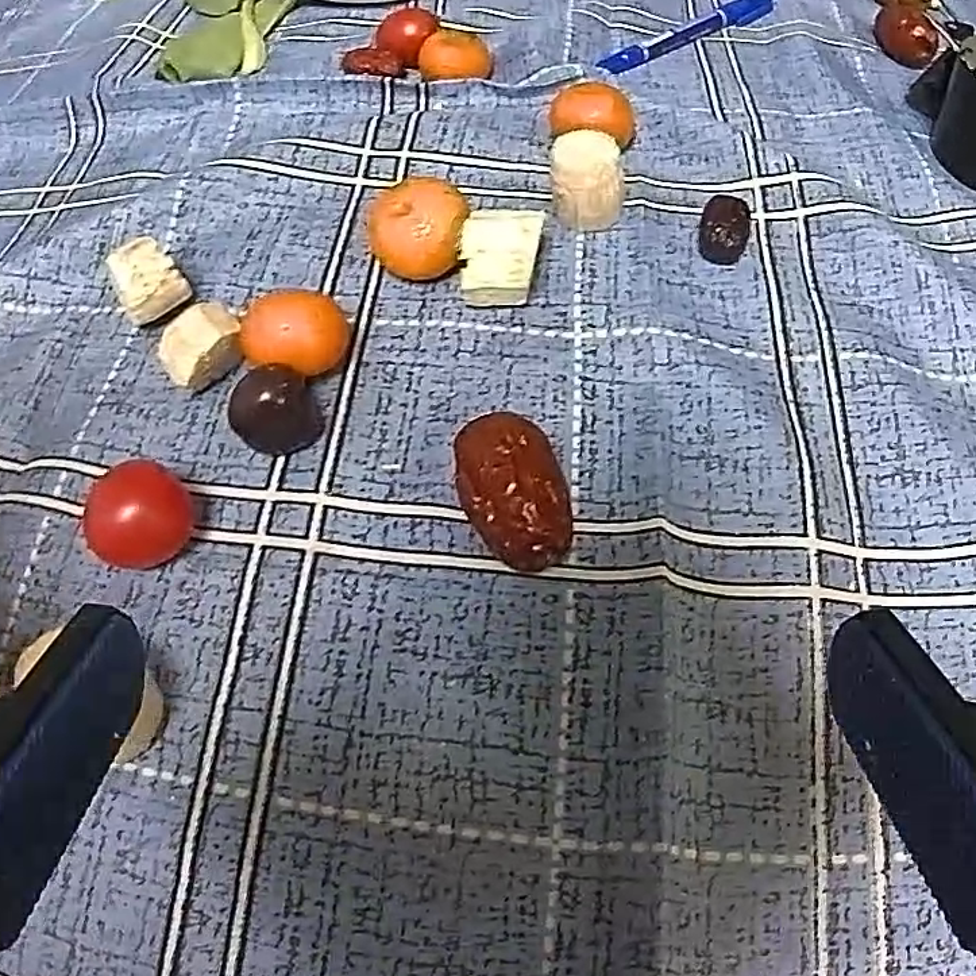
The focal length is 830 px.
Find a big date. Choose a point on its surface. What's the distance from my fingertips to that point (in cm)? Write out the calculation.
Where the fingertips would meet: pixel (492, 600), depth ≈ 12.9 cm
Big date: pixel (513, 492), depth ≈ 20.9 cm
Forward = object depth − fingertip depth = 20.9 − 12.9 = 8.0 cm
Right of the fingertips ≈ 0.6 cm
Down from the fingertips ≈ -0.6 cm
Total distance = √(forward² + right² + down²) = √(8.0² + 0.6² + (-0.6)²) = 8.0 cm
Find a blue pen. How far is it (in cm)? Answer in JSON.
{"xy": [689, 30], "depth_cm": 38.6}
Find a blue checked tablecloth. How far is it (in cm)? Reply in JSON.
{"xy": [770, 658], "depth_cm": 19.5}
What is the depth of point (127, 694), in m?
0.096
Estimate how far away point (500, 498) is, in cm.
20.9
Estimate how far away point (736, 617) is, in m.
0.203
